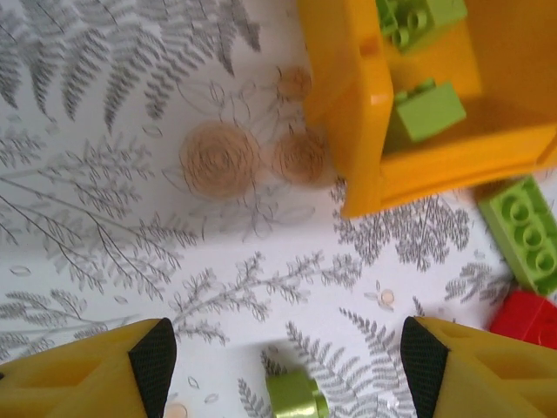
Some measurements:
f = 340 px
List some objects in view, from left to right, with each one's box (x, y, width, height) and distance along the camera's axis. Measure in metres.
green toy brick: [266, 370, 63, 48], 0.156 m
orange plastic bin: [298, 0, 259, 217], 0.181 m
green toy brick: [386, 78, 80, 74], 0.156 m
green toy brick: [392, 0, 75, 53], 0.161 m
green toy brick: [479, 176, 78, 120], 0.192 m
red toy brick: [490, 290, 67, 59], 0.177 m

